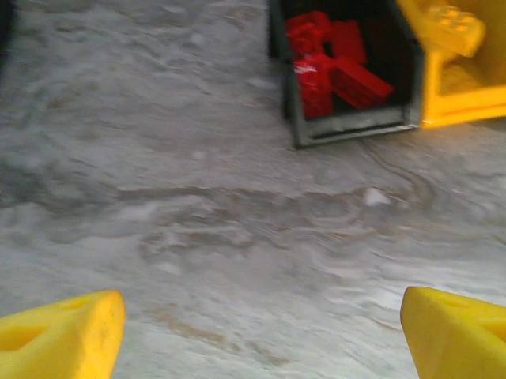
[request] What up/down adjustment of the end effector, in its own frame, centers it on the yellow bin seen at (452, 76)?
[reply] Up by 4.0 cm
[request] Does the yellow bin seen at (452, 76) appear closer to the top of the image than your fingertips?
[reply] Yes
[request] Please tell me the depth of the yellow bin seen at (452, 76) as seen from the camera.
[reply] 32.3 cm
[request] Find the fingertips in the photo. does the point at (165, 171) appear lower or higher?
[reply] Higher
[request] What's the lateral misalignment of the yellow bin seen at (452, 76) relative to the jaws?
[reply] Right by 20.2 cm
